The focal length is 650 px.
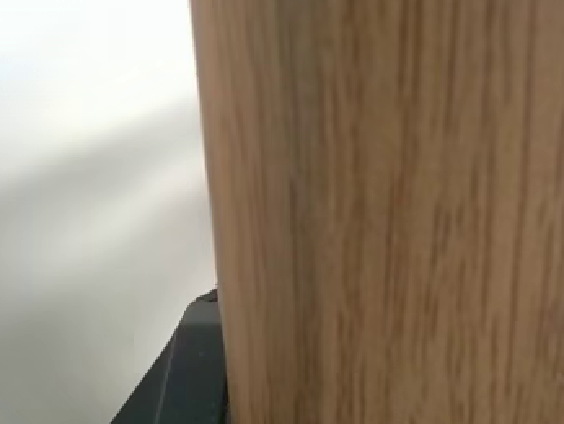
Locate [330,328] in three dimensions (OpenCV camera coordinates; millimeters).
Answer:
(4, 10, 53)

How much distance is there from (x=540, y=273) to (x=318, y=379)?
2.1 cm

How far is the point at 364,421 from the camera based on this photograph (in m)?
0.054

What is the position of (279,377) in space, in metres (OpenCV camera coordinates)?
(0.000, 0.014, 0.055)

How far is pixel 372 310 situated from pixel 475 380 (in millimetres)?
12

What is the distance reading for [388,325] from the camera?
0.053m

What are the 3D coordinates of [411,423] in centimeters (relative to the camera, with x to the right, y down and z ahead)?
(1.1, 1.8, 5.5)

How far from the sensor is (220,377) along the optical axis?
70 mm

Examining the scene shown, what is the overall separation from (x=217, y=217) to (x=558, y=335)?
0.104 ft

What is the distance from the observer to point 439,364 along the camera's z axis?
2.12 inches

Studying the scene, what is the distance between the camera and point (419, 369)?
0.176ft

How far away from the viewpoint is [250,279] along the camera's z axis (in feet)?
0.181

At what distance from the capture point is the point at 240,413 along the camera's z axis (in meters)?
0.060

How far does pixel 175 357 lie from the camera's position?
7.3 centimetres

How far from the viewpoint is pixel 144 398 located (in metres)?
0.068
